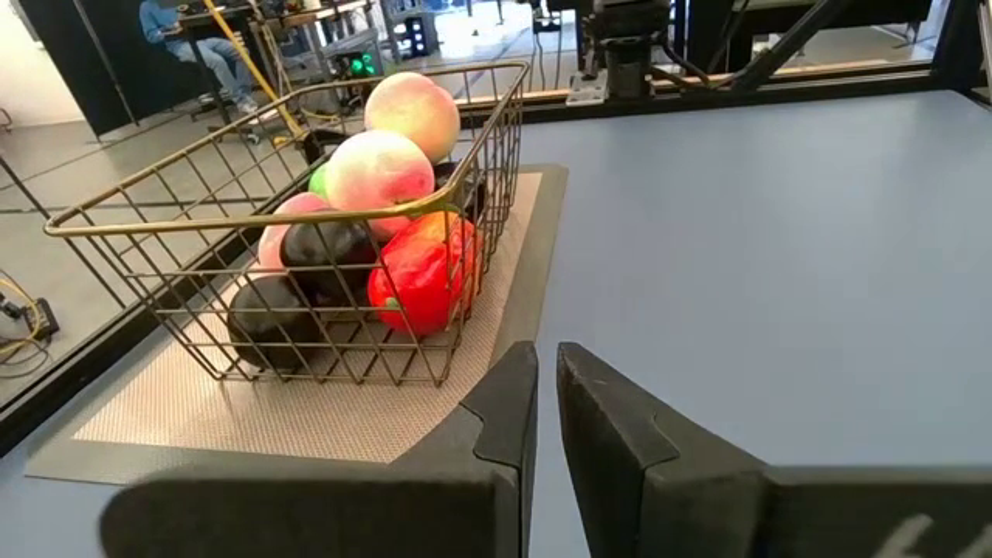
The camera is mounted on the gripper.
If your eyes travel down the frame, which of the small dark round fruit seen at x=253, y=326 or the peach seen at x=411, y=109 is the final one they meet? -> the small dark round fruit
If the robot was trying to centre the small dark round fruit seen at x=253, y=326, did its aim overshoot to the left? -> no
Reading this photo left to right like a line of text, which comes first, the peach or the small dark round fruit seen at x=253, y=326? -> the small dark round fruit
